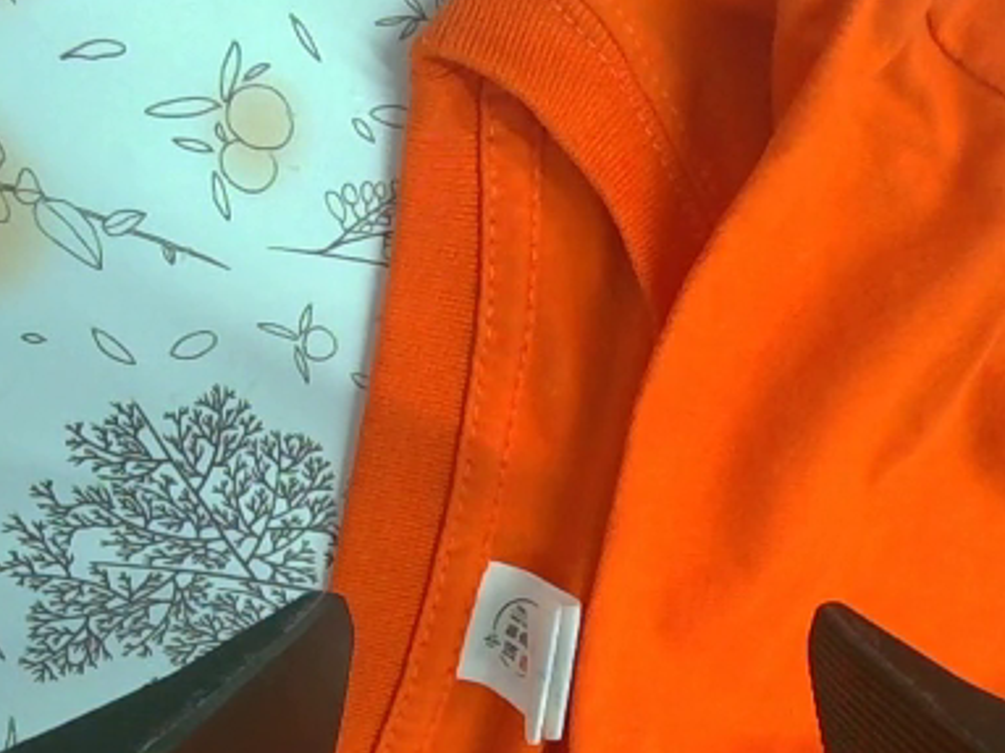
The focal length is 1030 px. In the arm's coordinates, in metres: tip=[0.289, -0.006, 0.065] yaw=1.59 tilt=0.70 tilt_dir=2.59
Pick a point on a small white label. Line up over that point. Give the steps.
Small white label: at (523, 633)
Spot straight below the gripper: (469, 525)
Gap right in the image ≈ 0.010 m
Gap up in the image ≈ -0.021 m
Image right, in the arm's axes = (cos(yaw), sin(yaw)) = (cos(1.59), sin(1.59)) = (-0.019, 1.000)
Image up, in the arm's axes = (-sin(yaw), cos(yaw)) = (-1.000, -0.019)
Move = gap right × image right + gap up × image up = 0.010 × (-0.019, 1.000) + (-0.021) × (-1.000, -0.019) = (0.021, 0.010) m
Target = tip + move = (0.289, -0.006) + (0.021, 0.010) = (0.310, 0.004) m
Length of the move = √(0.021² + 0.010²) = 0.023 m
Lined up before moving (within 0.02 m)? 0.023 ≥ 0.02, so no
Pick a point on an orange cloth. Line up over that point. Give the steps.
Orange cloth: at (778, 324)
Spot straight below the gripper: (469, 525)
Gap right in the image ≈ 0.055 m
Gap up in the image ≈ 0.036 m
Image right, in the arm's axes = (cos(yaw), sin(yaw)) = (cos(1.59), sin(1.59)) = (-0.019, 1.000)
Image up, in the arm's axes = (-sin(yaw), cos(yaw)) = (-1.000, -0.019)
Move = gap right × image right + gap up × image up = 0.055 × (-0.019, 1.000) + 0.036 × (-1.000, -0.019) = (-0.037, 0.054) m
Target = tip + move = (0.289, -0.006) + (-0.037, 0.054) = (0.252, 0.048) m
Length of the move = √((-0.037)² + 0.054²) = 0.065 m
Lined up before moving (within 0.02 m)? 0.065 ≥ 0.02, so no
